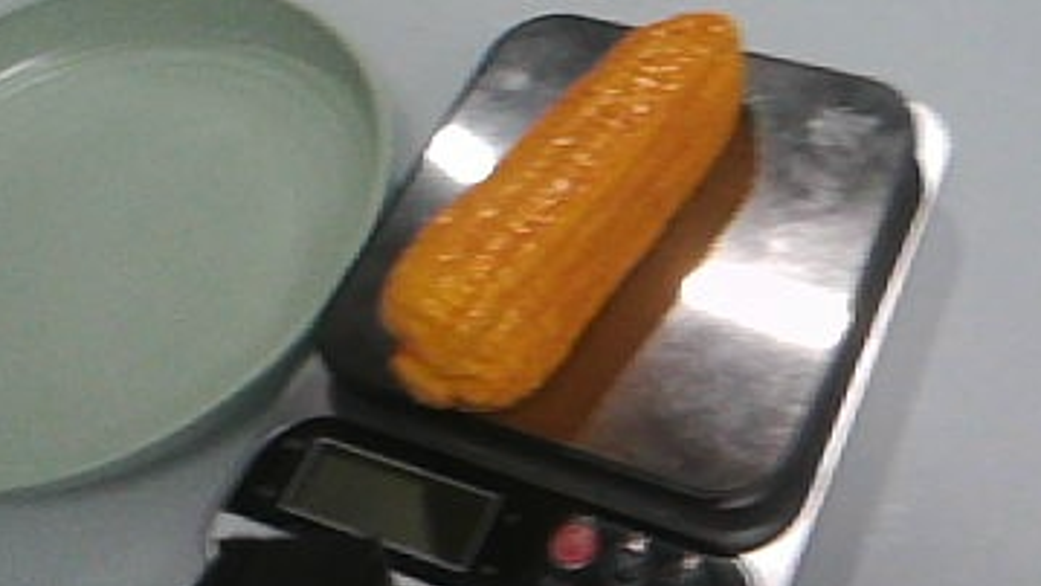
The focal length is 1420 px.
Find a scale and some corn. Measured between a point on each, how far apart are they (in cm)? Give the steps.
Scale: pixel (598, 538), depth ≈ 34.8 cm
Corn: pixel (503, 282), depth ≈ 33.3 cm
Gap across the image ≈ 6.6 cm
Depth gap = 34.8 − 33.3 = 1.5 cm
Distance = √(gap across the image² + depth gap²) = √(6.6² + 1.5²) = 6.8 cm
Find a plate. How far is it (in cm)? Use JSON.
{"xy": [82, 230], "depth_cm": 44.8}
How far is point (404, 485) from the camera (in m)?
0.364
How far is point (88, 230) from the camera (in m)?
0.448
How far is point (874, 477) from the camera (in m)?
0.373
